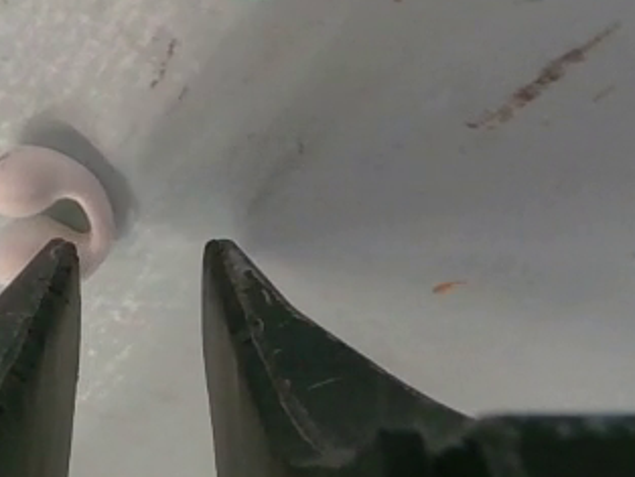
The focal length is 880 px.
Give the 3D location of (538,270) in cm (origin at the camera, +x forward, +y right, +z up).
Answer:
(14.9, 3.4, -0.5)

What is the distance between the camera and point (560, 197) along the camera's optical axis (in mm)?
141

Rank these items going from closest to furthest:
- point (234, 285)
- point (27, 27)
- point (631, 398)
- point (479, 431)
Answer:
point (479, 431), point (234, 285), point (27, 27), point (631, 398)

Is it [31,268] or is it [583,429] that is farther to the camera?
[31,268]

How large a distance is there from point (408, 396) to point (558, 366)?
82 mm

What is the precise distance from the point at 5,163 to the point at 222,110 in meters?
0.042

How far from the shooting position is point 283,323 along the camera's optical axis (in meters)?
0.104

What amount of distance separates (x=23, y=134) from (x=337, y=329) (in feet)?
0.220

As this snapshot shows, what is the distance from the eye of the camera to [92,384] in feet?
0.616

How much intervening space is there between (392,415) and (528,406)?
3.73 inches

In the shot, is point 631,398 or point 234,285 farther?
point 631,398

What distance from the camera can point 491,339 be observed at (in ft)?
0.525

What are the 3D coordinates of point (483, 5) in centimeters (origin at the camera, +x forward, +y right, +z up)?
(12.4, 2.2, 3.2)

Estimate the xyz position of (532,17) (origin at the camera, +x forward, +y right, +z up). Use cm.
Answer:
(12.4, 2.8, 3.0)

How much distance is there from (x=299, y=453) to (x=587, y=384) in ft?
0.359

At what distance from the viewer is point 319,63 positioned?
13.3 centimetres

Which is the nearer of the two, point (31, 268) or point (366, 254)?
point (31, 268)

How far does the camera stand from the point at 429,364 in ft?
0.544

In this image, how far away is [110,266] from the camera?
166mm

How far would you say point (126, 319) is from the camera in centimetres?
17.4

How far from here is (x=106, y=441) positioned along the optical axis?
0.199 meters

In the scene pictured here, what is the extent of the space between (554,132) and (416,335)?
0.151ft

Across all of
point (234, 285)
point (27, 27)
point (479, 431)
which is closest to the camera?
point (479, 431)
